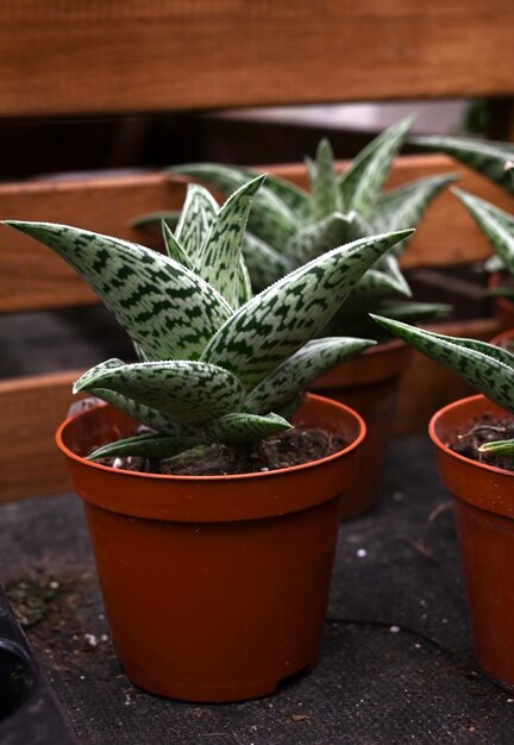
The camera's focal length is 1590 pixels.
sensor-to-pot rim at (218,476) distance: 23.9 inches
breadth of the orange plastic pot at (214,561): 5.1 inches
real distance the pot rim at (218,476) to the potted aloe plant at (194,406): 1.1 inches
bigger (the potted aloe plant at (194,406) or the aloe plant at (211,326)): the potted aloe plant
